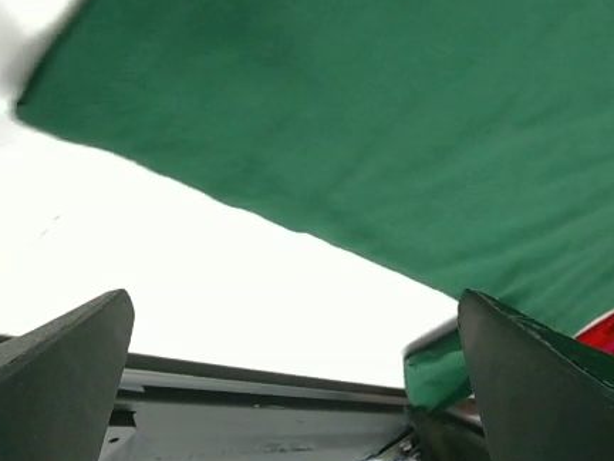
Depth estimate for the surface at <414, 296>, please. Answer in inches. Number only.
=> 14.3
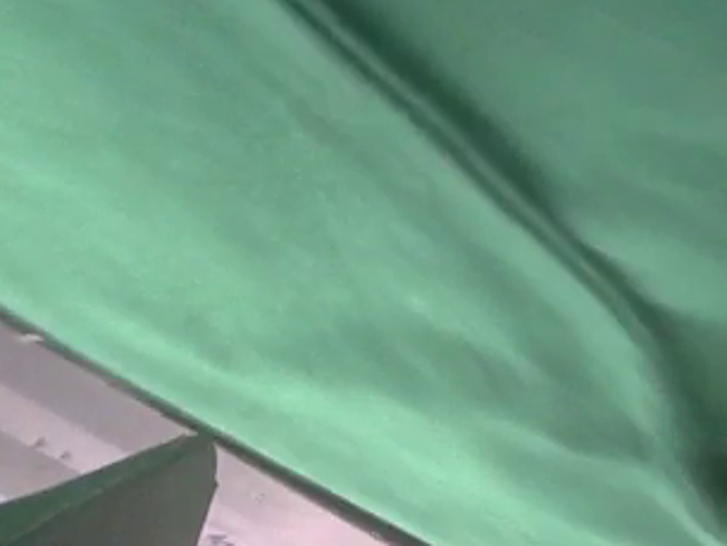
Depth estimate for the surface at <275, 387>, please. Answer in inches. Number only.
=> 8.6
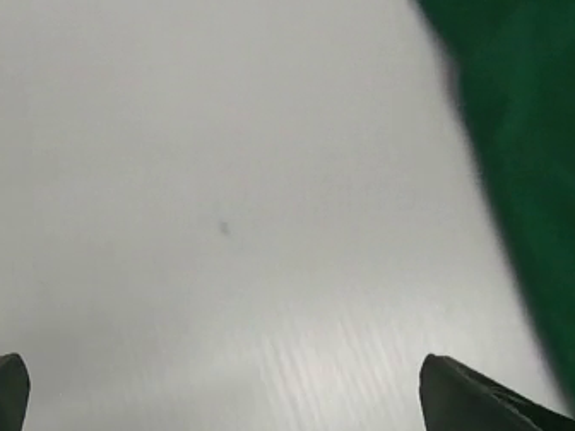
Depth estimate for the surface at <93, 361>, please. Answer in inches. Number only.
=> 11.4
